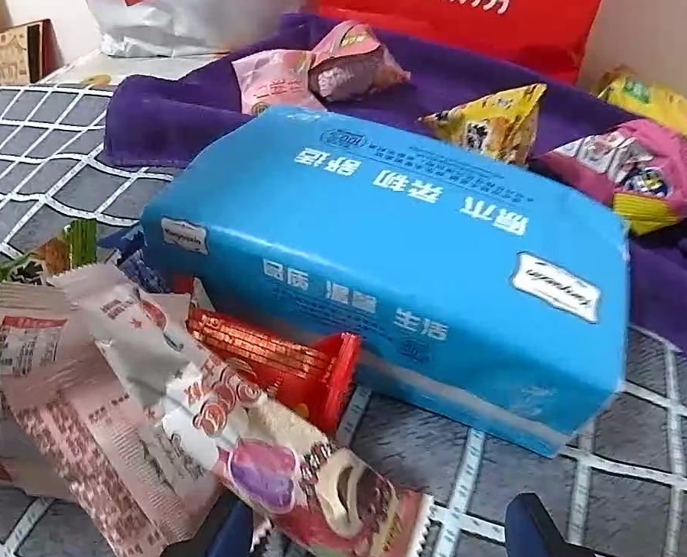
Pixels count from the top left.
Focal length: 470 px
Comparing how far the spot at <70, 510> and the spot at <239, 512> are from the camera, the farther is the spot at <70, 510>.
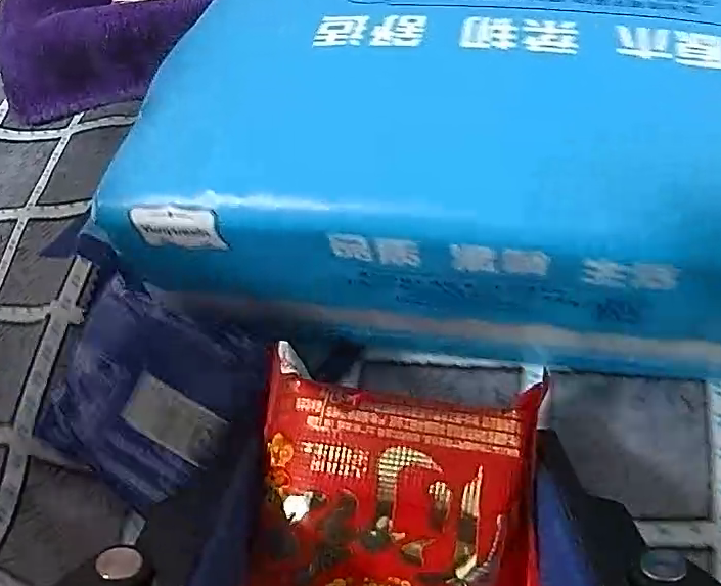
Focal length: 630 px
Comparing how far the spot at <206, 374> and the spot at <502, 4> are from the camera, the farther is the spot at <206, 374>.
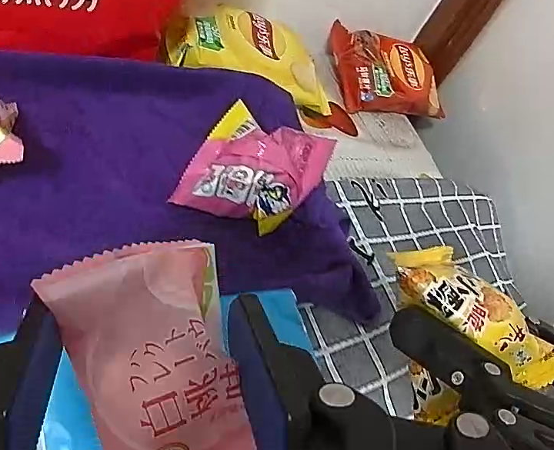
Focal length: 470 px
Comparing how far the spot at <261, 358> and the spot at <475, 270> are from the camera, the farther is the spot at <475, 270>.
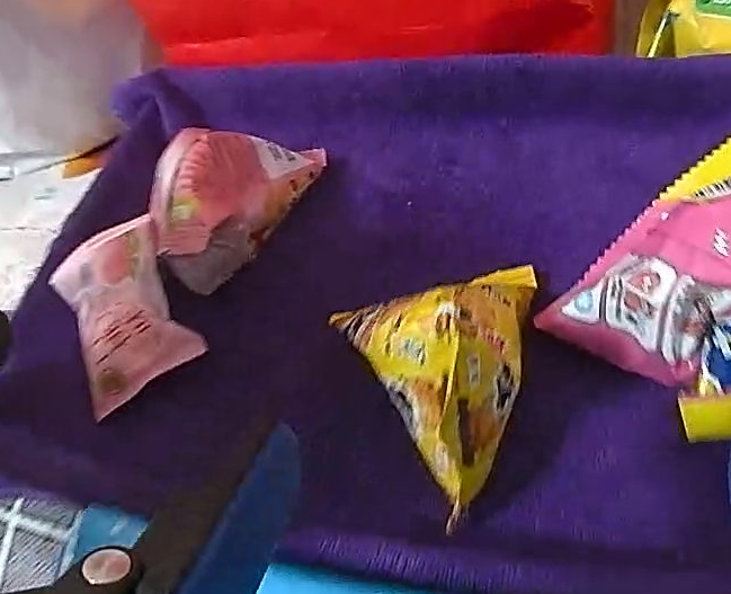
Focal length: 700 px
Comparing how far the spot at <380, 568> and the spot at <2, 167> are from the camera, the farther is the spot at <2, 167>.
